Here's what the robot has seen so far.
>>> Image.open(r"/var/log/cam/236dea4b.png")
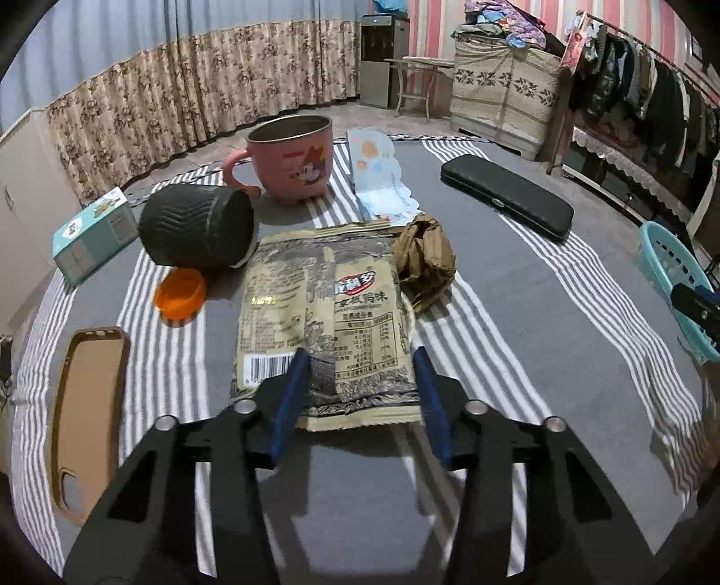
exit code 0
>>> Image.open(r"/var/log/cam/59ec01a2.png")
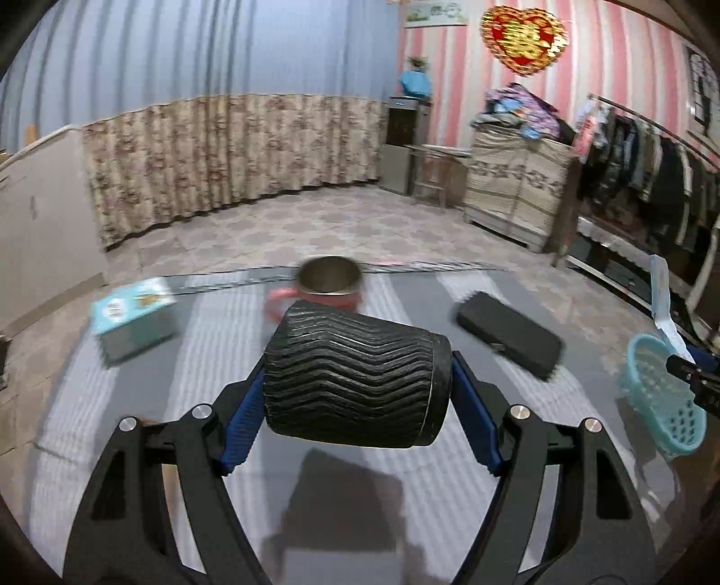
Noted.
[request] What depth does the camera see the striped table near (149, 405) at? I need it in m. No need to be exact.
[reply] 0.19m
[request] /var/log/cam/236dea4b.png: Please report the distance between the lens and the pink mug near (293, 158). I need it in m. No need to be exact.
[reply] 0.20m
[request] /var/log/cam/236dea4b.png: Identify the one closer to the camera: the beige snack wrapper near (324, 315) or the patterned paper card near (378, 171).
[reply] the beige snack wrapper
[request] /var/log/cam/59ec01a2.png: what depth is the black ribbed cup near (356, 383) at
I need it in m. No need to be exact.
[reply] 0.09m
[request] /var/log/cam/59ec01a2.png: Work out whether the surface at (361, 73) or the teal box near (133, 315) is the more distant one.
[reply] the surface at (361, 73)
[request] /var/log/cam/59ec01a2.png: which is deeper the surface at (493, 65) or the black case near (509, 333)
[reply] the surface at (493, 65)
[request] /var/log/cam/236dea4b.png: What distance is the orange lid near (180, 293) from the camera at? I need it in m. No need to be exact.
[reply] 0.17m
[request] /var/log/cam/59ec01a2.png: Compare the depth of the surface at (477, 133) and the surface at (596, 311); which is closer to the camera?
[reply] the surface at (596, 311)
